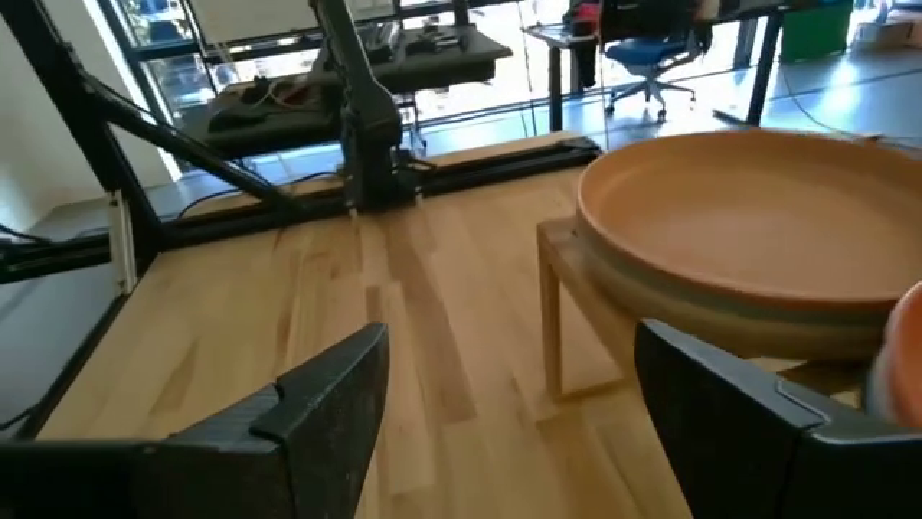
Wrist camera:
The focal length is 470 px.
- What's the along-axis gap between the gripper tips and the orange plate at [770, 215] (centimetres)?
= 15.7
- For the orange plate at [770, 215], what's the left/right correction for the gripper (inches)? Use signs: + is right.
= +6.2
